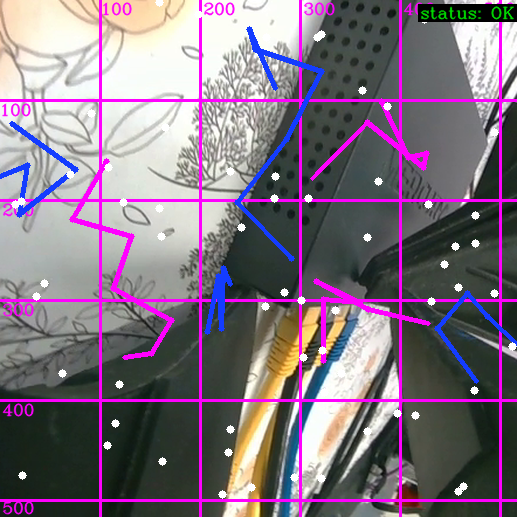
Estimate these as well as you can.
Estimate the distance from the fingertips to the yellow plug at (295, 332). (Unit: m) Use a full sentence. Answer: The gap from the gripper tips to the yellow plug at (295, 332) is around 0.022 m.
